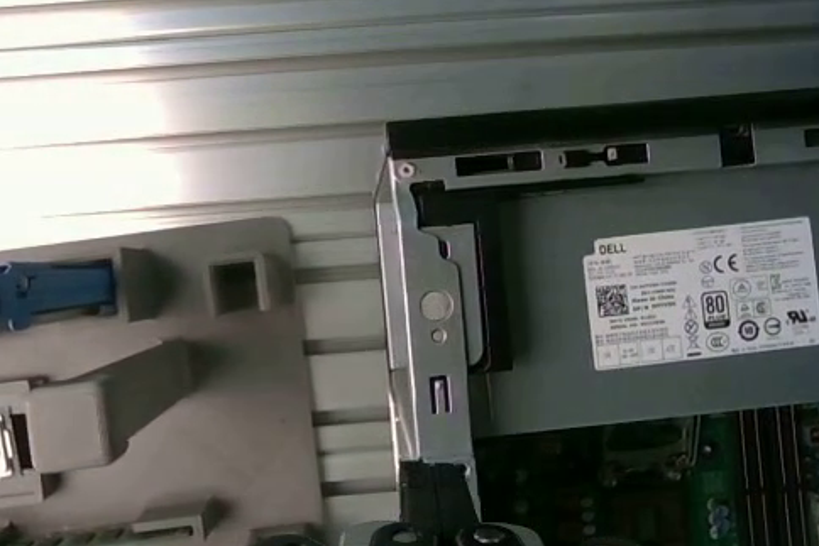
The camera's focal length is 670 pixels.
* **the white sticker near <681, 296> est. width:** 4.2 centimeters
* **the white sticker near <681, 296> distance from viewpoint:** 21.9 centimeters
